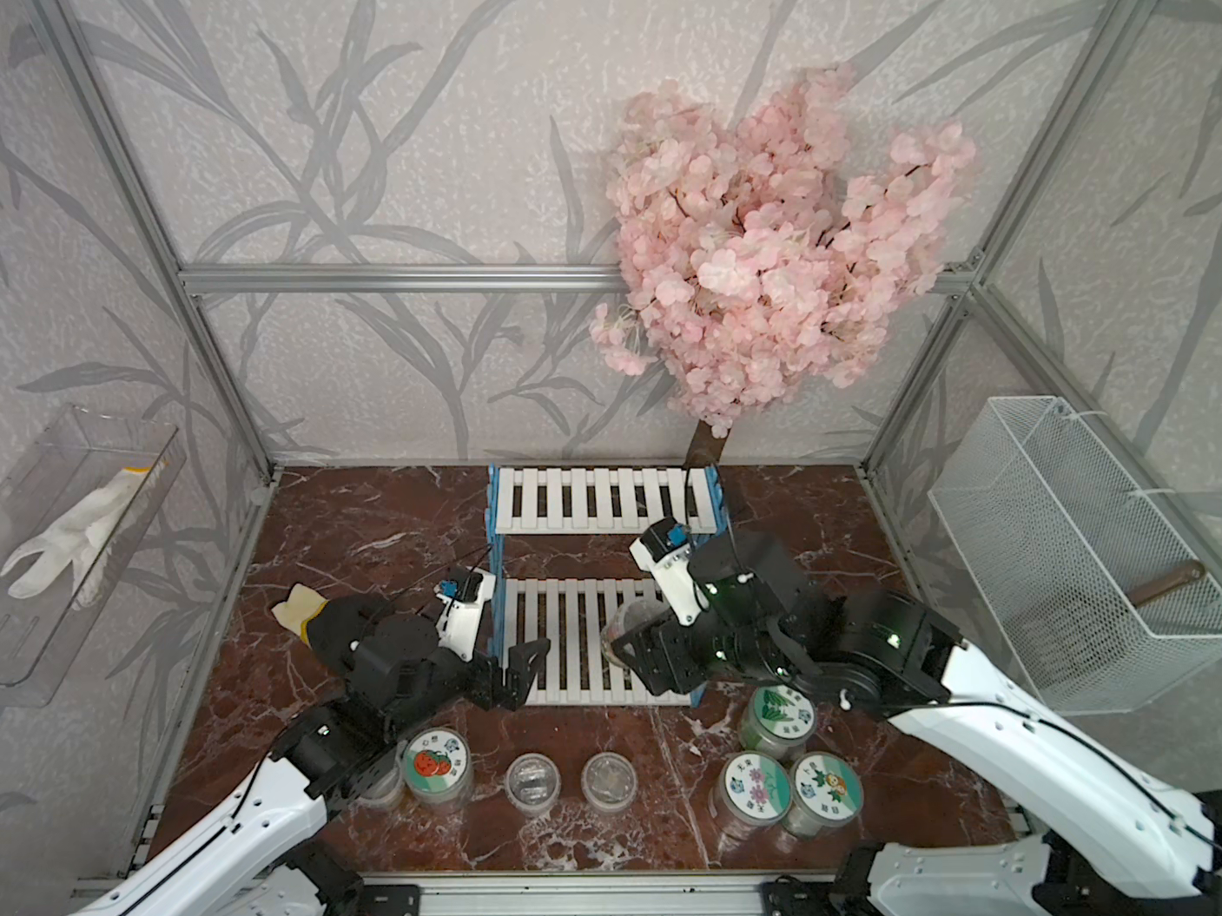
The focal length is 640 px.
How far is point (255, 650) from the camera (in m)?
0.985
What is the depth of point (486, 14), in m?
0.740
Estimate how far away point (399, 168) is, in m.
0.863
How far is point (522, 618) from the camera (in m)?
0.997
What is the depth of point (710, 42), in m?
0.759
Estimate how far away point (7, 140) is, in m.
0.684
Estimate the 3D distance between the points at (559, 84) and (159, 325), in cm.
66.0
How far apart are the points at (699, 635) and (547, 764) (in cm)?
35.8
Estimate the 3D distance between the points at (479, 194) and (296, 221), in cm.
26.7
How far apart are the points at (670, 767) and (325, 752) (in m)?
0.507
